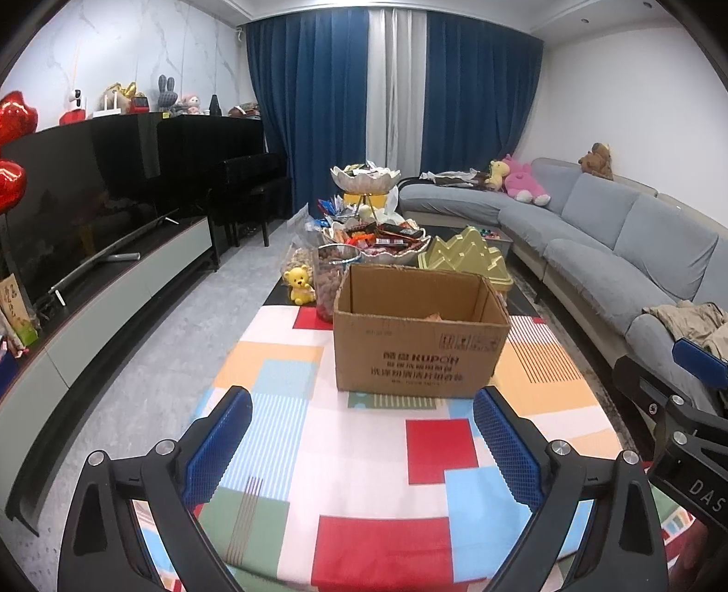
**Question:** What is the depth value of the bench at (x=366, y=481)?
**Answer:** 11.6 inches

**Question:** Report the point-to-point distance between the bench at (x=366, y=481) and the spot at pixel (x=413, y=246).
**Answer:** 21.6 inches

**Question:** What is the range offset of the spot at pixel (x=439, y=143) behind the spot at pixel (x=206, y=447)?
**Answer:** 94.3 inches

